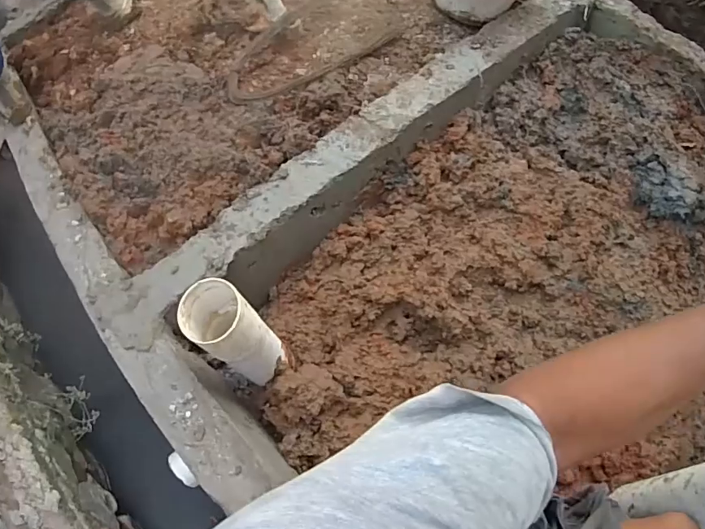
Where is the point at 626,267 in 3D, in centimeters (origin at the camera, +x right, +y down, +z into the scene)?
(51.5, 1.0, 84.1)

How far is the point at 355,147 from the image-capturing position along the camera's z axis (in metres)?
0.91

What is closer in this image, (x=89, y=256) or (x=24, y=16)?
(x=89, y=256)

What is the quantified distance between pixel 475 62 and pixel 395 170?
302mm

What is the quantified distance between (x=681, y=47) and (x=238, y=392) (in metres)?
1.34

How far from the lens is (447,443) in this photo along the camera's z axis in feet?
0.82

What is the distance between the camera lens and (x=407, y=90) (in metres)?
0.97

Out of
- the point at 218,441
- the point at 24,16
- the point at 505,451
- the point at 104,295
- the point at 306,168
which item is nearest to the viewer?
the point at 505,451

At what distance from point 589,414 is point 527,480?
0.221 feet

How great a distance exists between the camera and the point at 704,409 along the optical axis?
0.74 metres

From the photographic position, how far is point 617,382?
26.7cm

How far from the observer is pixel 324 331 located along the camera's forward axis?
0.92 metres

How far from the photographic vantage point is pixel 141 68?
3.382 ft

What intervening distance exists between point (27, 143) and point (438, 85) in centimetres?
96.9

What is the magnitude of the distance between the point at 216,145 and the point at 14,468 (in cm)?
82.4

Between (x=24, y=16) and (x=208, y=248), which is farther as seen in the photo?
(x=24, y=16)

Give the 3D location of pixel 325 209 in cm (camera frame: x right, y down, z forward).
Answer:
(-5.0, -10.1, 92.8)

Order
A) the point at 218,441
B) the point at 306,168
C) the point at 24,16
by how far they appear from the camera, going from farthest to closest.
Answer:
1. the point at 24,16
2. the point at 306,168
3. the point at 218,441

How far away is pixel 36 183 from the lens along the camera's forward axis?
932 mm

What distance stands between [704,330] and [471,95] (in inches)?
33.20

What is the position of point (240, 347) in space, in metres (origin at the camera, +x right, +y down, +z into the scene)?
(-0.157, 0.118, 0.689)

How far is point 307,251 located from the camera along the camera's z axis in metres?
0.96
